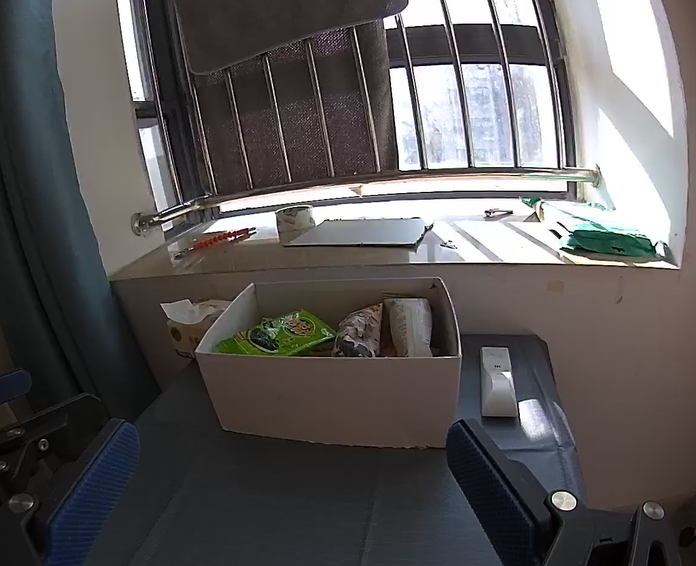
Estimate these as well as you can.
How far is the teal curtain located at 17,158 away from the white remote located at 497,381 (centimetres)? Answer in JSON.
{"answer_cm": 89.5}

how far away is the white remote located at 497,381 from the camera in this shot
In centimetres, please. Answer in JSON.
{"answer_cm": 42.8}

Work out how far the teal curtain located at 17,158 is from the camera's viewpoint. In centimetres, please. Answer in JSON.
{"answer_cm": 47.6}

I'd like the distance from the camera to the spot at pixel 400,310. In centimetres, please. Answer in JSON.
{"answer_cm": 47.8}

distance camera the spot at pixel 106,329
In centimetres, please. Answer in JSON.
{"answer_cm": 67.0}

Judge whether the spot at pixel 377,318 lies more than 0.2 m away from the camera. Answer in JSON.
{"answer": true}

